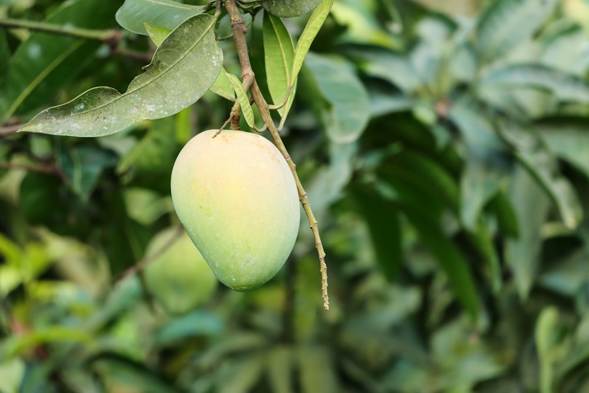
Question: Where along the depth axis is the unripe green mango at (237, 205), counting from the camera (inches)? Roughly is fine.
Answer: It's 23 inches away.

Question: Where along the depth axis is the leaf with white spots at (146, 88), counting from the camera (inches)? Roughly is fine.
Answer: It's 23 inches away.

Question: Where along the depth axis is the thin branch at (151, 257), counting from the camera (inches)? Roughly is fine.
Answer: It's 38 inches away.

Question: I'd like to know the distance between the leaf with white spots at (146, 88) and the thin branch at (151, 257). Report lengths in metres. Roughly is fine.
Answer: I'd say 0.40 metres.

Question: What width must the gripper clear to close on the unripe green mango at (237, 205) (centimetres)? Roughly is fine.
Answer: It's about 7 centimetres across.

